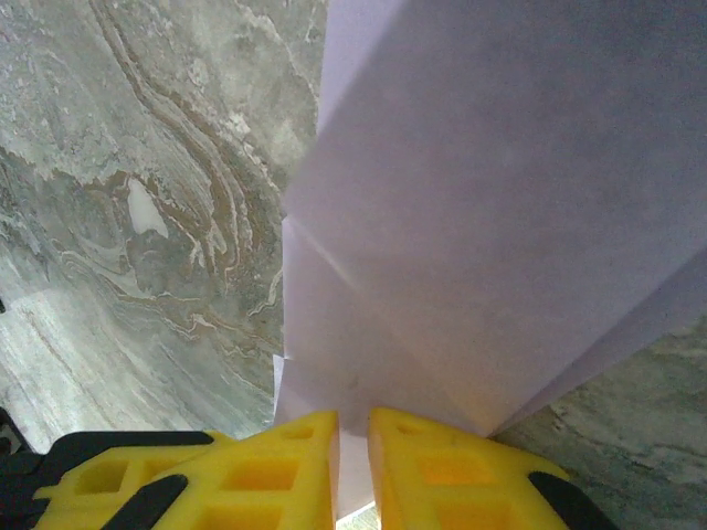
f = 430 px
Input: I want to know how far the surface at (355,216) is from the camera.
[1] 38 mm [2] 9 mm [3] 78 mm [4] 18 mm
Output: 3
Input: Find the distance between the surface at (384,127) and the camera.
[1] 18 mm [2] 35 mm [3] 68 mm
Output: 3
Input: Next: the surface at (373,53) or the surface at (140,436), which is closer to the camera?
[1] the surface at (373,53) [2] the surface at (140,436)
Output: 1
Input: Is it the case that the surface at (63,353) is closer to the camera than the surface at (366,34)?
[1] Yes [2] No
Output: 2
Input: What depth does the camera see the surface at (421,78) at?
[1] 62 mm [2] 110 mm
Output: 1
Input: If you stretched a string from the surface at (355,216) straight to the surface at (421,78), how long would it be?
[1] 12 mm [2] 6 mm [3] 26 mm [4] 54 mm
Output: 3
